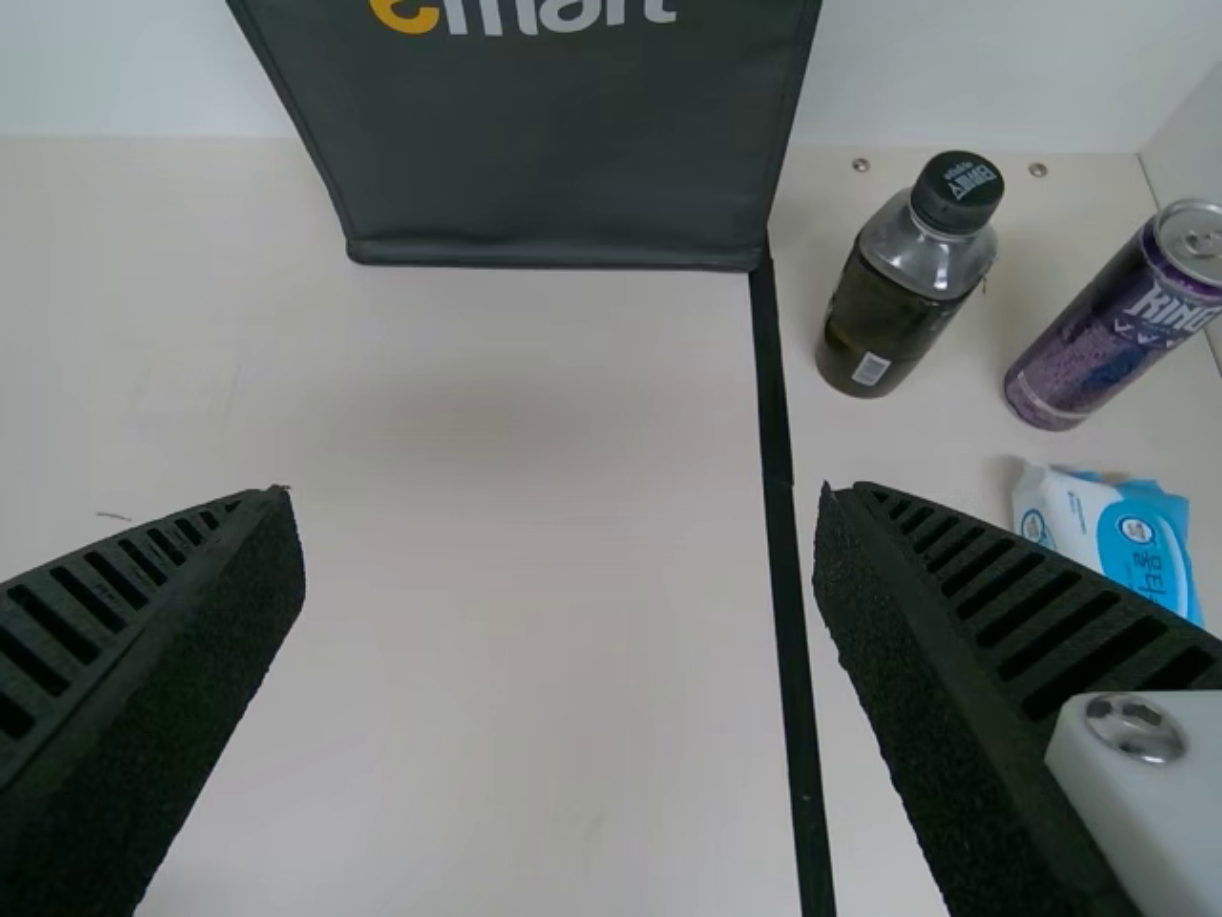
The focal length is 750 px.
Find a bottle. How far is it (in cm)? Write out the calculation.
Location: (907, 277)
Edge pixels: (858, 234), (958, 311)
Span in pixels = √((958 − 858)² + (311 − 234)²) = 126 px
Real span ≈ 6.9 cm
Depth = focal length × real span / span in pixels = 750 × 6.9 / 126 = 41.1 cm
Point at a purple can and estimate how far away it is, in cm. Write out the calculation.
Location: (1117, 325)
Edge pixels: (1091, 283), (1164, 356)
Span in pixels = √((1164 − 1091)² + (356 − 283)²) = 103 px
Real span ≈ 5.5 cm
Depth = focal length × real span / span in pixels = 750 × 5.5 / 103 = 40.0 cm
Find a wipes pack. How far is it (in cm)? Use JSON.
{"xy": [1108, 537], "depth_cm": 42.2}
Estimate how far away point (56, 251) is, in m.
0.545
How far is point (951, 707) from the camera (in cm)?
7.2
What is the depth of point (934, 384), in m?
0.515
